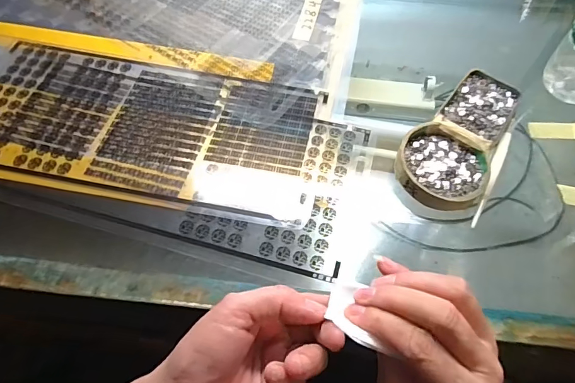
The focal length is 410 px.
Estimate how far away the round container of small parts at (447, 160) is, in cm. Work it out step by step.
Edges: (394, 166), (488, 166)
Actual span ≈ 8.7 cm
Apparent span = 488 − 394 = 94 px
Depth = focal length × actual span ÷ apparent span = 410 × 8.7 ÷ 94 = 37.9 cm
